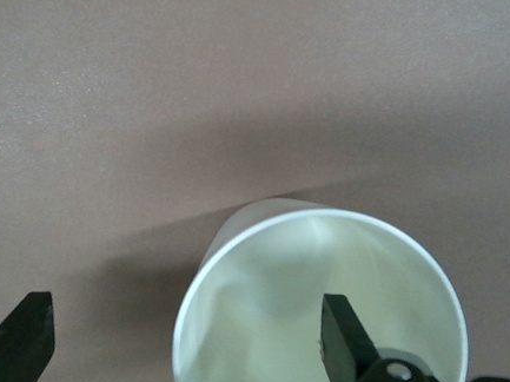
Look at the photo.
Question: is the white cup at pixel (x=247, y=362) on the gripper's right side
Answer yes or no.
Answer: Yes.

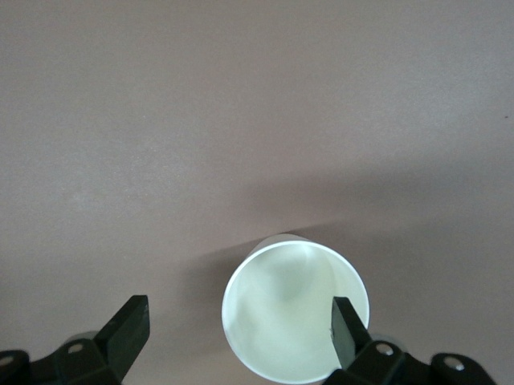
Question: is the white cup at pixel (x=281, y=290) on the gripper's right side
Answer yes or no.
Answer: Yes.

